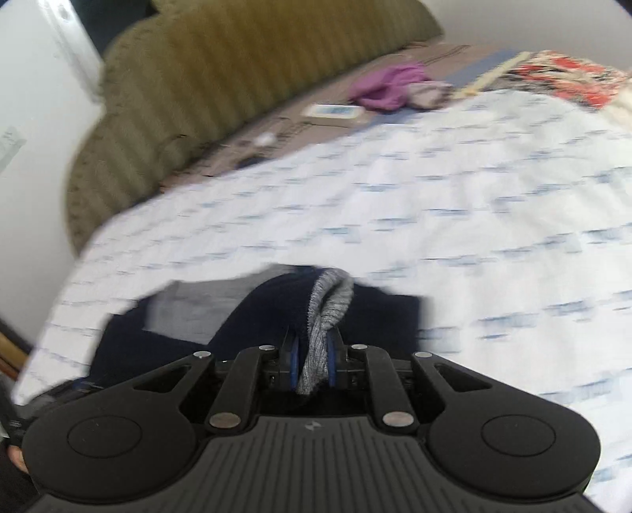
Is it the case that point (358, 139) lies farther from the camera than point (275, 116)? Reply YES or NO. NO
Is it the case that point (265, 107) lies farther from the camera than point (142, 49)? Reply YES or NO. YES
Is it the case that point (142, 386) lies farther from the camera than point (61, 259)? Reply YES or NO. NO
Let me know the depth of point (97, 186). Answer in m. about 0.750 meters
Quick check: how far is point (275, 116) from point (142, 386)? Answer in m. about 0.996 meters
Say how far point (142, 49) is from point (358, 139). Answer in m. about 0.802 meters
